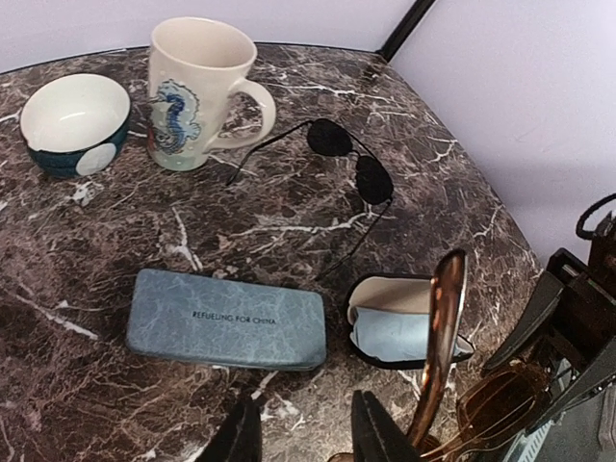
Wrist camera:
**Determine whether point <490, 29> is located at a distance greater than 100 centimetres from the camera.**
No

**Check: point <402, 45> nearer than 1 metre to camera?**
Yes

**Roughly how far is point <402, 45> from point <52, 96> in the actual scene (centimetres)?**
roughly 82.0 centimetres

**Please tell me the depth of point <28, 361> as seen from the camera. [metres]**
It's 0.186 metres away.

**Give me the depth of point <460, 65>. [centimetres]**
Around 66.2 centimetres.

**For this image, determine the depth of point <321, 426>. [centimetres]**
26.1 centimetres from the camera.

